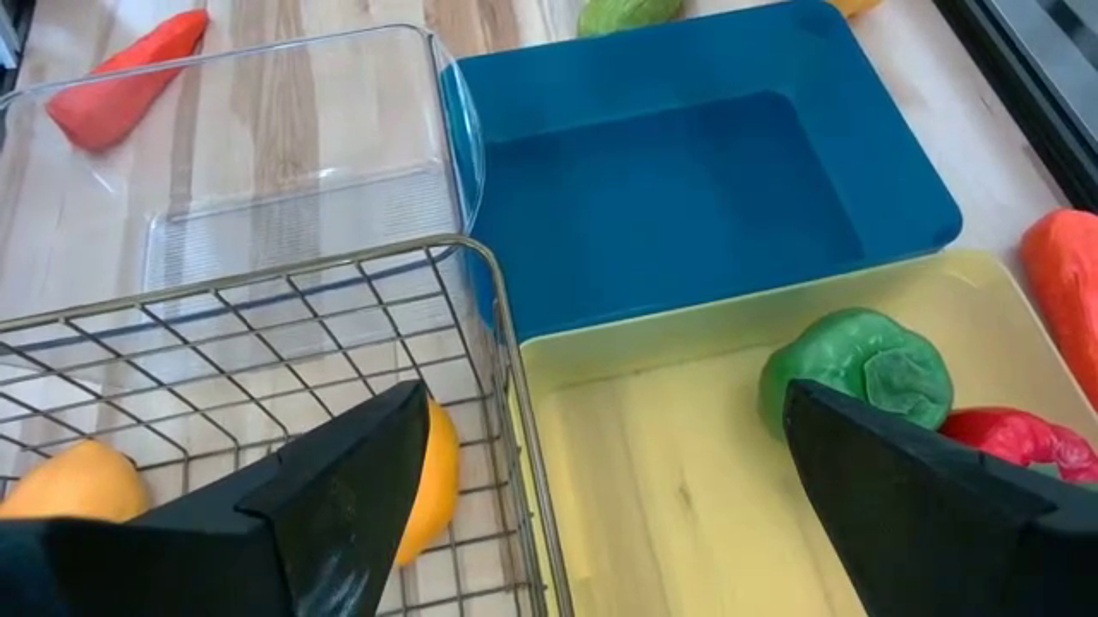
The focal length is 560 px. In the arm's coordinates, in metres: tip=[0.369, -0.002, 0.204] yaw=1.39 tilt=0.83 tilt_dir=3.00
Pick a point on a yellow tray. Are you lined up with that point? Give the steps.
Yellow tray: at (688, 480)
Going straight down, the gripper lands at: (587, 524)
Offset right in the image ≈ 0.056 m
Offset up in the image ≈ 0.021 m
Image right, in the arm's axes = (cos(yaw), sin(yaw)) = (cos(1.39), sin(1.39)) = (0.180, 0.984)
Image up, in the arm's axes = (-sin(yaw), cos(yaw)) = (-0.984, 0.180)
Move = offset right × image right + offset up × image up = 0.056 × (0.180, 0.984) + 0.021 × (-0.984, 0.180) = (-0.011, 0.059) m
Target = tip + move = (0.369, -0.002) + (-0.011, 0.059) = (0.358, 0.057) m
Length of the move = √((-0.011)² + 0.059²) = 0.060 m
Lined up (within 0.02 m)? 0.060 ≥ 0.02, so no
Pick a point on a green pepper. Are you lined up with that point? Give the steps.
Green pepper: at (858, 377)
Going straight down, the gripper lands at: (587, 524)
Offset right in the image ≈ 0.120 m
Offset up in the image ≈ 0.051 m
Image right, in the arm's axes = (cos(yaw), sin(yaw)) = (cos(1.39), sin(1.39)) = (0.180, 0.984)
Image up, in the arm's axes = (-sin(yaw), cos(yaw)) = (-0.984, 0.180)
Move = offset right × image right + offset up × image up = 0.120 × (0.180, 0.984) + 0.051 × (-0.984, 0.180) = (-0.029, 0.127) m
Target = tip + move = (0.369, -0.002) + (-0.029, 0.127) = (0.340, 0.125) m
Length of the move = √((-0.029)² + 0.127²) = 0.130 m
Lined up (within 0.02 m)? 0.130 ≥ 0.02, so no
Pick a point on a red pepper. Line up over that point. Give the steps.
Red pepper: at (1013, 441)
Going straight down, the gripper lands at: (587, 524)
Offset right in the image ≈ 0.176 m
Offset up in the image ≈ 0.023 m
Image right, in the arm's axes = (cos(yaw), sin(yaw)) = (cos(1.39), sin(1.39)) = (0.180, 0.984)
Image up, in the arm's axes = (-sin(yaw), cos(yaw)) = (-0.984, 0.180)
Move = offset right × image right + offset up × image up = 0.176 × (0.180, 0.984) + 0.023 × (-0.984, 0.180) = (0.009, 0.177) m
Target = tip + move = (0.369, -0.002) + (0.009, 0.177) = (0.378, 0.175) m
Length of the move = √(0.009² + 0.177²) = 0.177 m
Lined up before the move (within 0.02 m)? 0.177 ≥ 0.02, so no
